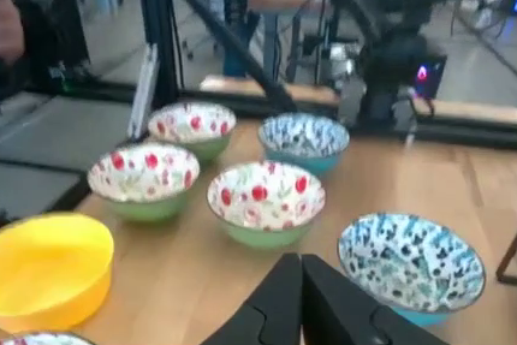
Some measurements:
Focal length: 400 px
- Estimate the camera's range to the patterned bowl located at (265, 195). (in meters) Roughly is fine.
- Depth: 0.46 meters.
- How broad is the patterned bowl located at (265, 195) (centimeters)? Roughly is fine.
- I'd put it at 12 centimeters.
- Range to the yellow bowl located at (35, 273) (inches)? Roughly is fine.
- Approximately 14 inches.
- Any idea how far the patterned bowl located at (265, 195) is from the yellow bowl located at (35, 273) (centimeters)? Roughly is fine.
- Around 25 centimeters.
